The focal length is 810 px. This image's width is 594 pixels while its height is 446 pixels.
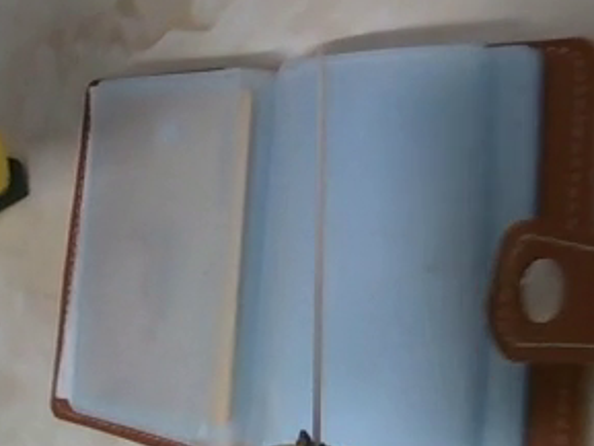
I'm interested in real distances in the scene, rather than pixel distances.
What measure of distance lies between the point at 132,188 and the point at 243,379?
7.0 centimetres

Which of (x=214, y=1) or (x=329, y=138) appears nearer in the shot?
(x=329, y=138)

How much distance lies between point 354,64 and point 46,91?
5.34 inches

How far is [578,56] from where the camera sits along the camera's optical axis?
160 mm

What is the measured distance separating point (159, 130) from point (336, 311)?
8.4 cm

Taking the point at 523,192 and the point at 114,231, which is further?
the point at 114,231

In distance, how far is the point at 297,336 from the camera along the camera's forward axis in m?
0.195

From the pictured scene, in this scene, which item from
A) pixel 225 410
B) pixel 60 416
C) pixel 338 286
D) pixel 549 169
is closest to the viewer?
pixel 549 169

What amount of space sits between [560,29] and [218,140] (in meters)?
0.096

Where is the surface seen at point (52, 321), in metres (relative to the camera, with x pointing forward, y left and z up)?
(0.266, 0.079, -0.032)

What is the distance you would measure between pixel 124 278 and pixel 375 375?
0.095 m

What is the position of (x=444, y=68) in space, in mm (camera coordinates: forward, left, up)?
(172, -32, 33)

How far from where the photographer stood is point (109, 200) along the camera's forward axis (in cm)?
24.9

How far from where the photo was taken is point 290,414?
195 millimetres

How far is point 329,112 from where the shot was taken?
190mm

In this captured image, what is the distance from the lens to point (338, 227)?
18.7cm

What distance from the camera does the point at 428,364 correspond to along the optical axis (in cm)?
16.9

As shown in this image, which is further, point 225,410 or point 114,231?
point 114,231

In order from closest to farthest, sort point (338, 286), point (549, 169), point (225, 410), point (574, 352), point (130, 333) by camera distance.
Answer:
point (574, 352) < point (549, 169) < point (338, 286) < point (225, 410) < point (130, 333)

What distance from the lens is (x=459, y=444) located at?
16.5 centimetres

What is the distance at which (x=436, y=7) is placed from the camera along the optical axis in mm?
184

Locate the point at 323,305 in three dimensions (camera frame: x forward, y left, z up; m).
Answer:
(0.188, -0.006, -0.019)
